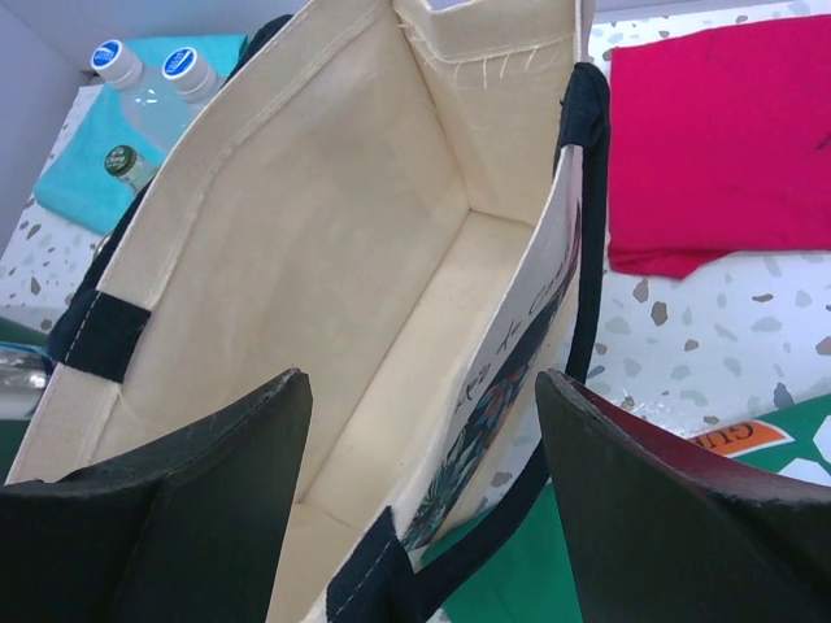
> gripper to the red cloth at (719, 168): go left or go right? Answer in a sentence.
Relative to the end effector, the red cloth at (719, 168) falls on the right.
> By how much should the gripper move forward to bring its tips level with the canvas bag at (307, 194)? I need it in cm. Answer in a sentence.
To be level with the canvas bag at (307, 194), the gripper must still advance 18.4 centimeters.
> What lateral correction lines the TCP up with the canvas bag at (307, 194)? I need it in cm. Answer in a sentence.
The off-center distance of the canvas bag at (307, 194) from the gripper centerline is 7.4 centimeters to the left.
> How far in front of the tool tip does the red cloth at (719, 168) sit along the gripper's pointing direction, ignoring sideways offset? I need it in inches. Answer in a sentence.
Counting only the direction the gripper points, the red cloth at (719, 168) is ahead of the jaw tips by 11.1 inches.
